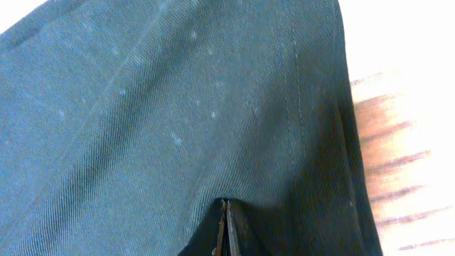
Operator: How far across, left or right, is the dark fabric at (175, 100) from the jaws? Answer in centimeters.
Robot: left by 2.2 centimeters
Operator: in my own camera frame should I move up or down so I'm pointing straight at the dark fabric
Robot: up
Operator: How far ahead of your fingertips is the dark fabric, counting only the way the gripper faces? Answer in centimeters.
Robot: 2.6 centimeters
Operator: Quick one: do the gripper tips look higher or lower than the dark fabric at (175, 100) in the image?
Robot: lower
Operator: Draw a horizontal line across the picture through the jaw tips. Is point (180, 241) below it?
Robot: yes
